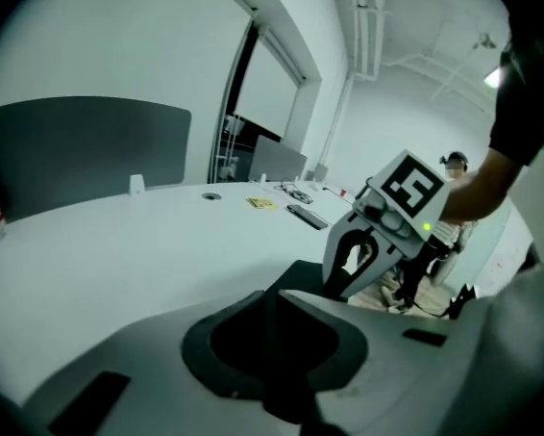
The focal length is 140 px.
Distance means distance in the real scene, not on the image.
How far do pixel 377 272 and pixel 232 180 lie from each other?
3.109 ft

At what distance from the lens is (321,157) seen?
2160 millimetres

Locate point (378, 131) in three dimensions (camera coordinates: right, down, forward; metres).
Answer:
(1.767, -1.429, 1.878)

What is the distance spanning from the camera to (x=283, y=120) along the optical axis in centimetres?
118.4

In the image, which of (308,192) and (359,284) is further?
(308,192)

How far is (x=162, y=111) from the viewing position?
0.27 metres

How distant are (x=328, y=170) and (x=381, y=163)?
915 mm

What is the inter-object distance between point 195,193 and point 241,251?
292 mm

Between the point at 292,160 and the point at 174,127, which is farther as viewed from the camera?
the point at 292,160

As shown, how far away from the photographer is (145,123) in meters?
0.26

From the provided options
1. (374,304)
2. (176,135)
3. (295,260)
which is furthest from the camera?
(374,304)

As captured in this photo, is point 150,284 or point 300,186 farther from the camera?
point 300,186

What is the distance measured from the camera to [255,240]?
32.3cm

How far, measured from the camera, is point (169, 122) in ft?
1.00

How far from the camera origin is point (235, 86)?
0.65 m

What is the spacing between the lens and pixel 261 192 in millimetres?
673

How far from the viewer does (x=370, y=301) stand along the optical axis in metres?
1.21

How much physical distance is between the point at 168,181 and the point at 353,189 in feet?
8.58

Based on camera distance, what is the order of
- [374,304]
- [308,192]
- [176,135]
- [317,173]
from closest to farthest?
[176,135] < [308,192] < [374,304] < [317,173]

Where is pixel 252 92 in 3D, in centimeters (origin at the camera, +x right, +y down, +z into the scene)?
(-12.3, -81.2, 75.8)

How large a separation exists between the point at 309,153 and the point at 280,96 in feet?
2.30

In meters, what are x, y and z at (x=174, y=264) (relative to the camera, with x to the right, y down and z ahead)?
(-0.152, 0.073, 0.194)

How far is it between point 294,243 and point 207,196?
1.031ft
